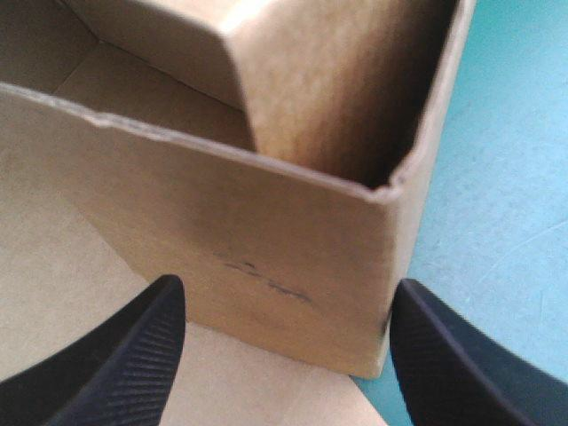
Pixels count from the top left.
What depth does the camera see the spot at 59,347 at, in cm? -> 25.6 centimetres
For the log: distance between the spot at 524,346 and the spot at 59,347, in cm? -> 24.9 centimetres
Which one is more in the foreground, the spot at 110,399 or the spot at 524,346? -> the spot at 110,399
